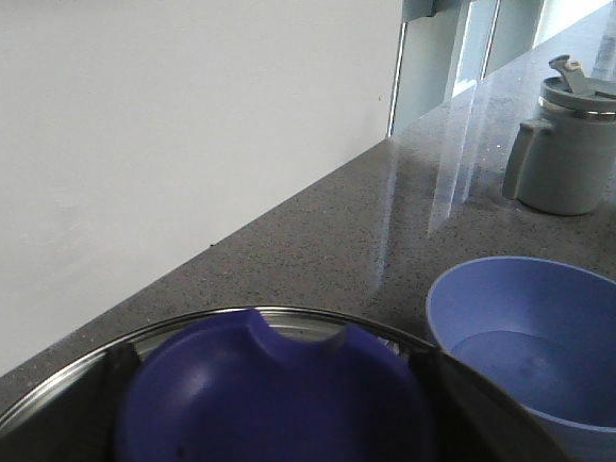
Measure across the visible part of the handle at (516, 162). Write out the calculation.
True size ≈ 8.0 cm
Edges: (502, 190), (540, 119)
Size in the image = sqrt((540 - 502)^2 + (190 - 119)^2) = 81 px
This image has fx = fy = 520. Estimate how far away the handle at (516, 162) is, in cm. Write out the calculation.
Distance = focal length * true size / size in the image = 520 * 8.0 / 81 = 51.4 cm
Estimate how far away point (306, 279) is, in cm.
45.4
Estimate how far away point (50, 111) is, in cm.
32.8
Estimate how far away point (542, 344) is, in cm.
37.3
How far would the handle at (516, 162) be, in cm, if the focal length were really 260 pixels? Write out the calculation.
Distance = focal length * true size / size in the image = 260 * 8.0 / 81 = 25.7 cm
